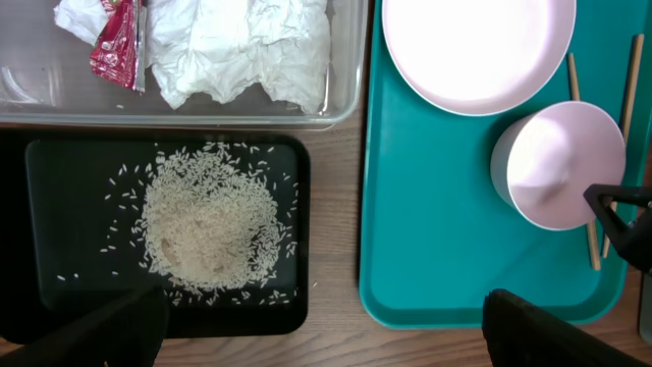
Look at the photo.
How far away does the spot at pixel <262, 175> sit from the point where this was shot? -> About 324 mm from the camera.
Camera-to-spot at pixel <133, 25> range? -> Roughly 252 mm.
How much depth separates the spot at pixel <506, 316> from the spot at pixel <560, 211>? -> Something like 245 mm.
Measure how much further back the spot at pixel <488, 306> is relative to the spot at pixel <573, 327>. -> The spot at pixel <488, 306> sits 25 mm further back.
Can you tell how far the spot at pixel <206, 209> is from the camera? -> Maybe 321 mm.
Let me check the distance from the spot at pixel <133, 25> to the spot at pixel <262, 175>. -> I get 159 mm.
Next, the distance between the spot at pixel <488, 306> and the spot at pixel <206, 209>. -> Close to 280 mm.
